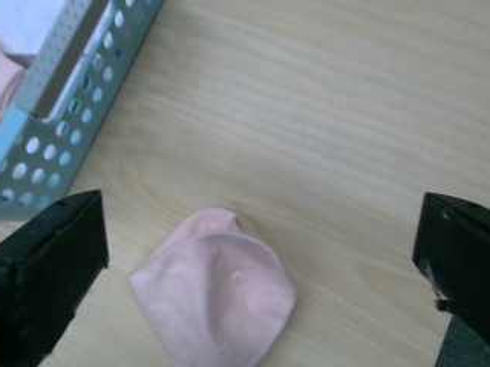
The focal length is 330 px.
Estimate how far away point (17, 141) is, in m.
0.146
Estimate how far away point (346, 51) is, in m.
0.224
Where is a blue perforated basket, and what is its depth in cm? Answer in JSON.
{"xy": [35, 144], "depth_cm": 17.5}
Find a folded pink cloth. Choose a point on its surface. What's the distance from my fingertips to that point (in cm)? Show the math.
Where the fingertips would meet: pixel (255, 202), depth ≈ 11.2 cm
Folded pink cloth: pixel (219, 302), depth ≈ 20.3 cm
Ahead = object depth − fingertip depth = 20.3 − 11.2 = 9.1 cm
Right of the fingertips ≈ -1.5 cm
Down from the fingertips ≈ 6.6 cm
Total distance = √(ahead² + right² + down²) = √(9.1² + (-1.5)² + 6.6²) = 11.3 cm
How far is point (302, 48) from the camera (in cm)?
22.7
